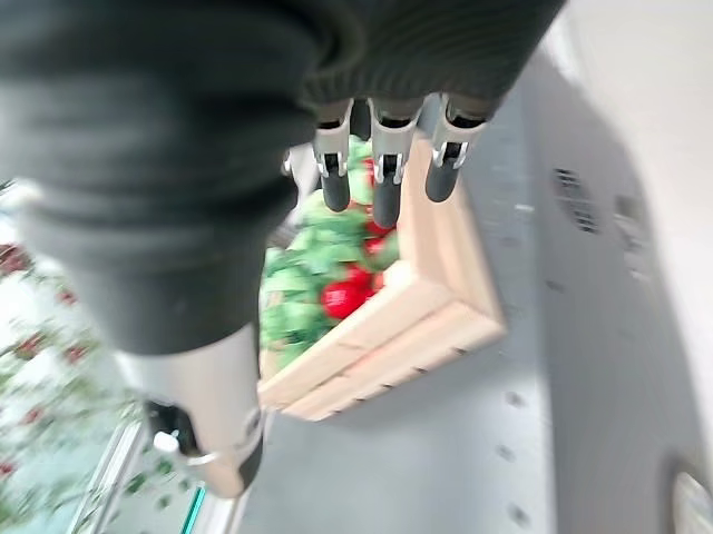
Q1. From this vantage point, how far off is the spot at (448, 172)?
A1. From the lens, the spot at (448, 172) is about 0.159 m away.

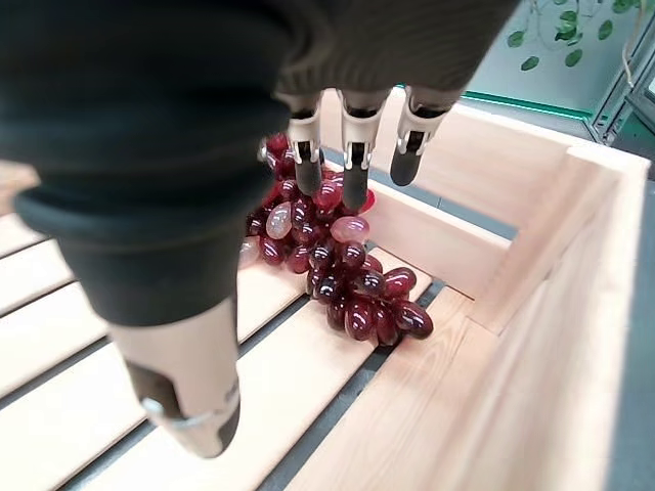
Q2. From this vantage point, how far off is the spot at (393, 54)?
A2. From the lens, the spot at (393, 54) is about 0.068 m away.

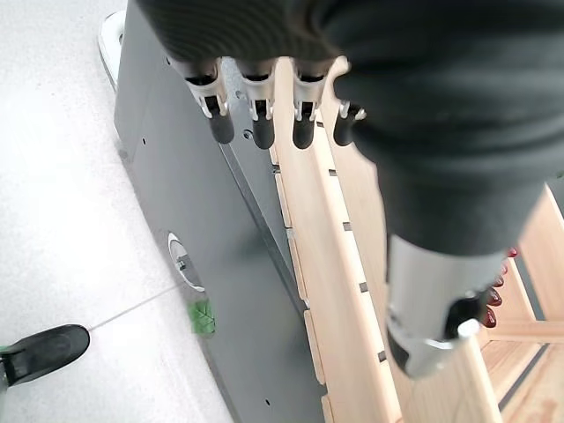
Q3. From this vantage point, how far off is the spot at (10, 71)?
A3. From the lens, the spot at (10, 71) is about 0.554 m away.

